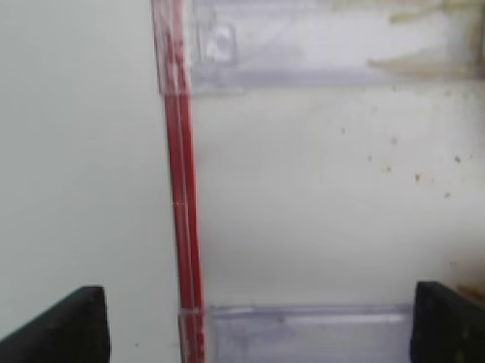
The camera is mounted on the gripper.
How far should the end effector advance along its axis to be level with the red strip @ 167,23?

Roughly 110 millimetres

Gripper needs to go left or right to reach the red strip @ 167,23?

Left

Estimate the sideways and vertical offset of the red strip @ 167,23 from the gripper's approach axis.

Left 37 millimetres, up 70 millimetres

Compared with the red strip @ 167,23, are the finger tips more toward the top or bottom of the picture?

Bottom

